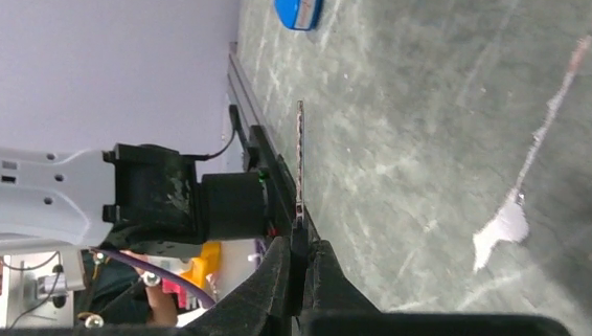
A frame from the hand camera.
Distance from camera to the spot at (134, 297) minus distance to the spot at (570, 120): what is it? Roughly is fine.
Looks like 136 cm.
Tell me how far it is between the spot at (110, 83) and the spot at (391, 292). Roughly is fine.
Close to 53 cm.
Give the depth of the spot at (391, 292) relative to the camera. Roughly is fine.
23 cm.
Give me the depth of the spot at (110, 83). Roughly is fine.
Depth: 63 cm.
